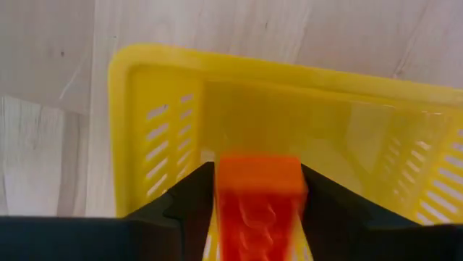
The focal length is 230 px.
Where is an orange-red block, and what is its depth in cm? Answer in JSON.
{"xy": [259, 191], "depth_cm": 8.2}
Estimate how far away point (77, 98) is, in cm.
11.7
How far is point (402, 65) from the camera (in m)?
0.110
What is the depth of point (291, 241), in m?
0.090
